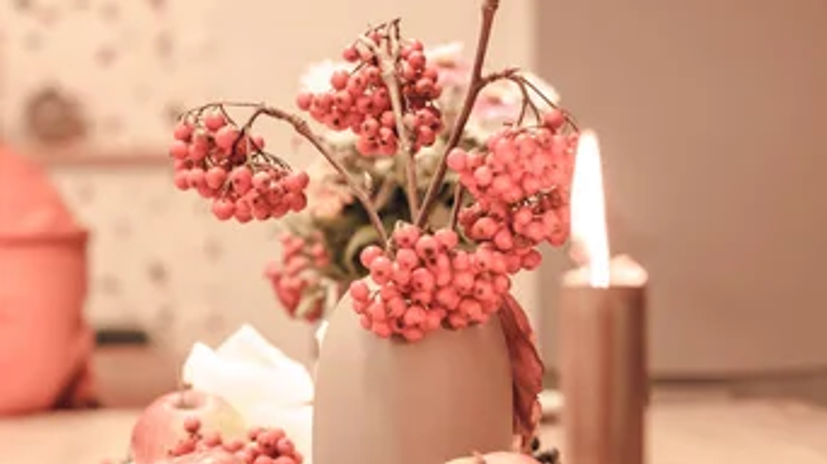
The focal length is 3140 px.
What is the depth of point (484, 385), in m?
1.79
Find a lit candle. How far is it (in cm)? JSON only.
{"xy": [605, 390], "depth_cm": 137.2}
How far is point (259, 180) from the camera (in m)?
1.75
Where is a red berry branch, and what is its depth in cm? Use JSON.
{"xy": [400, 134], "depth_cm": 176.4}
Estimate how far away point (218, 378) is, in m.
2.12
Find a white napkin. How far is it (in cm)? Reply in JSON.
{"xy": [257, 383], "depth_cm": 212.5}
